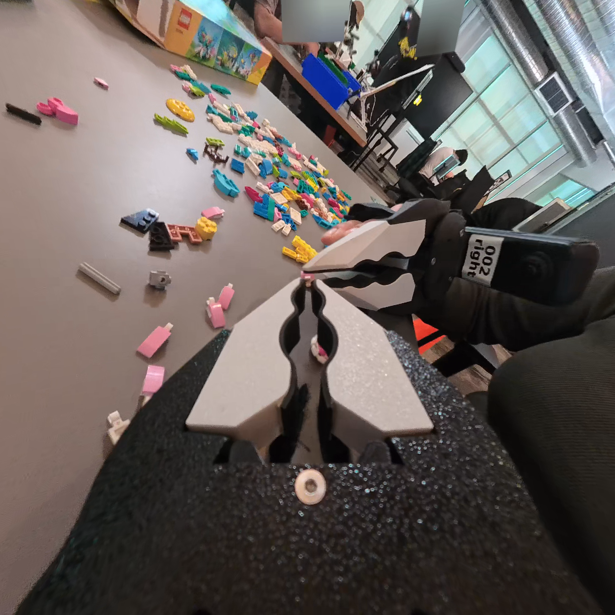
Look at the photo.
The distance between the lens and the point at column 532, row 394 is 0.237 m.
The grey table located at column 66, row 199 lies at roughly 0.162 m from the camera.
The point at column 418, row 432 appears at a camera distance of 0.064 m.
